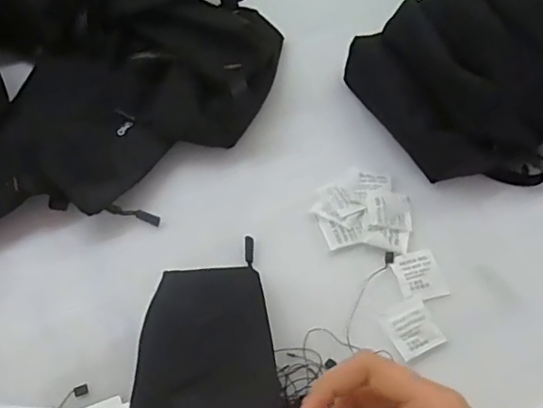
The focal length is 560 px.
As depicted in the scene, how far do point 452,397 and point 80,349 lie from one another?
0.30 meters

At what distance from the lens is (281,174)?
0.53m

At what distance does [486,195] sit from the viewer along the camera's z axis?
521 mm

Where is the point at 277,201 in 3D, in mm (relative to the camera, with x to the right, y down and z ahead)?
(5, -2, 517)

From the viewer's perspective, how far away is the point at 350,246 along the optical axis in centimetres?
49.3

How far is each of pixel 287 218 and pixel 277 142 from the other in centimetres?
8.5

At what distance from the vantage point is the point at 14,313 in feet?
1.51

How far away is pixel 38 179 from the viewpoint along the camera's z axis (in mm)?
488

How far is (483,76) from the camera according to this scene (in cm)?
52.3

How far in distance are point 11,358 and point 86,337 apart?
0.06 metres

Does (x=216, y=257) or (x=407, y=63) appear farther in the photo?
(x=407, y=63)

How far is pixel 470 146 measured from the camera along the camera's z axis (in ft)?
1.74

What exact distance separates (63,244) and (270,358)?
22.0 cm

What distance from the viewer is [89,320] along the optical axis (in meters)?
0.46

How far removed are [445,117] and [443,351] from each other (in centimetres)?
21.3

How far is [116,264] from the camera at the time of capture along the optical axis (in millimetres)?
487

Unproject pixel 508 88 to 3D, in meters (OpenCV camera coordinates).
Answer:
(0.213, -0.104, 0.519)

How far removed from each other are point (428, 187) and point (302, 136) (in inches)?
5.09

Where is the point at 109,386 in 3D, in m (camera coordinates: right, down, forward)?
(-0.128, 0.144, 0.435)

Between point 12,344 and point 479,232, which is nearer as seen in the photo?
point 12,344

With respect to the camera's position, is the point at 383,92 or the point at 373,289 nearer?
the point at 373,289

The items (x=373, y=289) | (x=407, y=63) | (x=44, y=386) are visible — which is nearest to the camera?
(x=44, y=386)

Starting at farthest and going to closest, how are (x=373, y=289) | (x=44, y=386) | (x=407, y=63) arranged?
(x=407, y=63)
(x=373, y=289)
(x=44, y=386)
